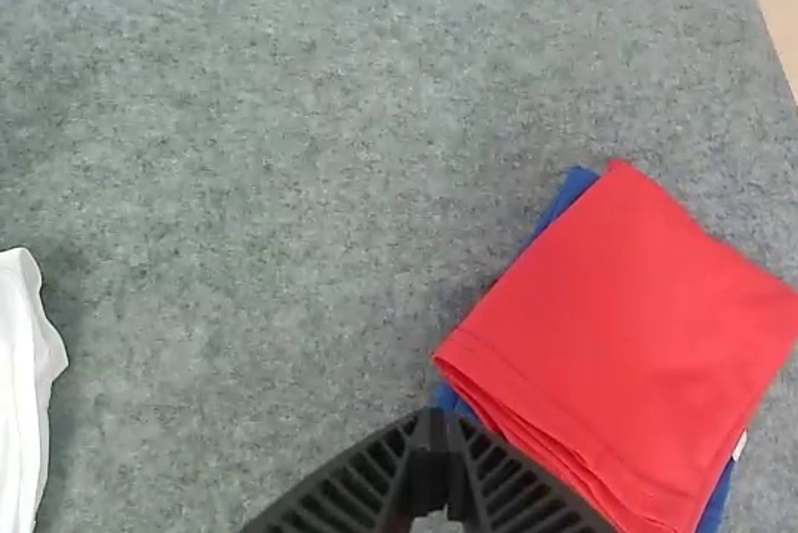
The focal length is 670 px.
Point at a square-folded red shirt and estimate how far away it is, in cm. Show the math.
Location: (620, 355)
Endpoints: (519, 258), (737, 438)
Span in pixels = √((737 - 519)² + (438 - 258)²) = 283 px
Physical span ≈ 14.3 cm
Depth = focal length · physical span / span in pixels = 670 · 14.3 / 283 = 33.9 cm
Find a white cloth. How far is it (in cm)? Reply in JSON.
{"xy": [31, 345], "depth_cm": 28.7}
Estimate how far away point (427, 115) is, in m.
0.386
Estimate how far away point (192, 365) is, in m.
0.320
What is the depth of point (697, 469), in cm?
32.6
